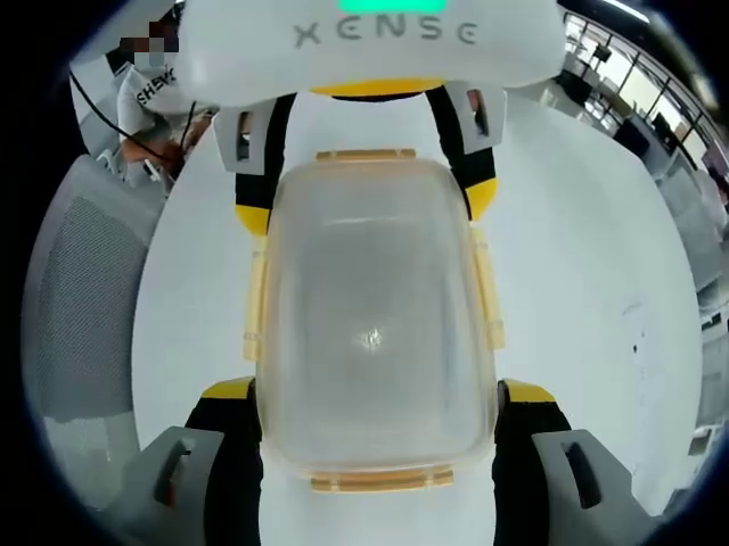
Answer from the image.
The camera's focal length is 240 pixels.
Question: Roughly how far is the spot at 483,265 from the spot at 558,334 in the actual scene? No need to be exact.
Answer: 11 centimetres.

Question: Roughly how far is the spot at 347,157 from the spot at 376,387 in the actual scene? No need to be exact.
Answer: 17 centimetres.

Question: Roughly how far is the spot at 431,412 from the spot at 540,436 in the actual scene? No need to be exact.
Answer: 8 centimetres.

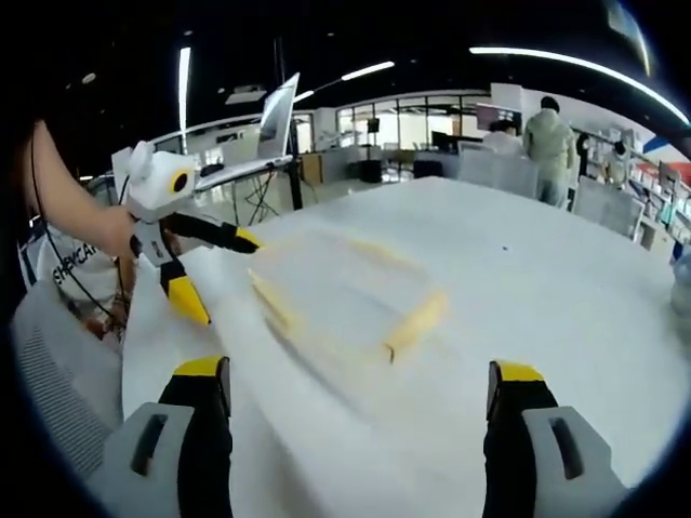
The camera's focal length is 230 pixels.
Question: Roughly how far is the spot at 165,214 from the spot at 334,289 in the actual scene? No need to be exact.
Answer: 23 centimetres.

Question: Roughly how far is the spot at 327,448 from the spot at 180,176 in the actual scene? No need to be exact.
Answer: 28 centimetres.

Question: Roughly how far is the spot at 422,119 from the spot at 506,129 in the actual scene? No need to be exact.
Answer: 294 centimetres.

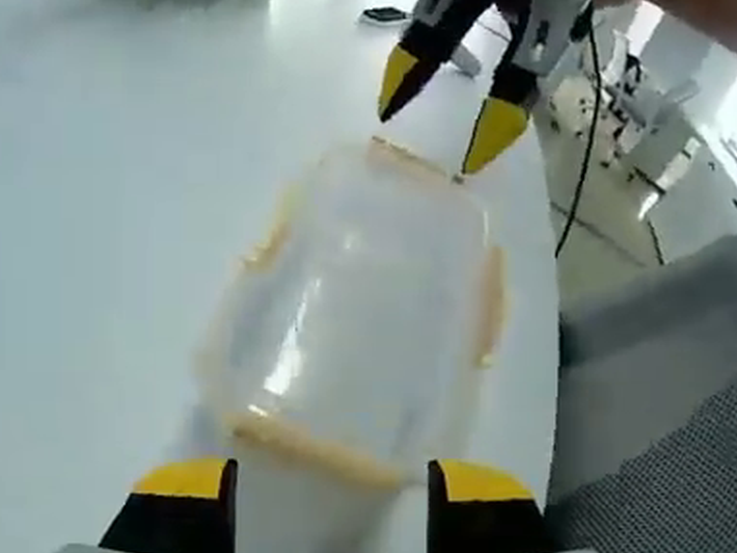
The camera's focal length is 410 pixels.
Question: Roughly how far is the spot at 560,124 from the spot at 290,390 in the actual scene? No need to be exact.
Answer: 348 centimetres.

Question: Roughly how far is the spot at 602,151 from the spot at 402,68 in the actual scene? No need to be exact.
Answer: 357 centimetres.

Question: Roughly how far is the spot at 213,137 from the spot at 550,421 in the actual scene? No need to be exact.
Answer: 34 centimetres.

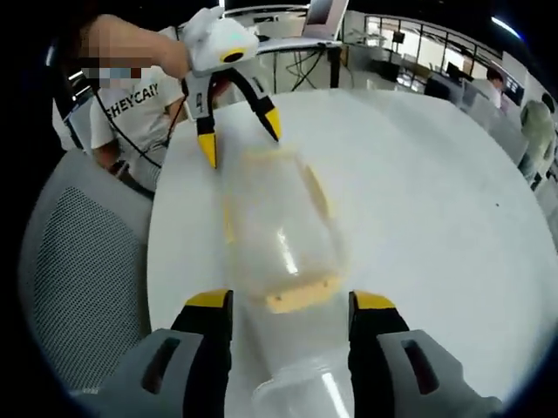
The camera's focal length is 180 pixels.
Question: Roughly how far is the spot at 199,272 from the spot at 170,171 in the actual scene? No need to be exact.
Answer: 20 centimetres.

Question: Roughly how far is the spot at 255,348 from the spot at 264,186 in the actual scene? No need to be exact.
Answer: 18 centimetres.

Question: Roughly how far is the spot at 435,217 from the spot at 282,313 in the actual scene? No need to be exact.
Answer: 22 centimetres.

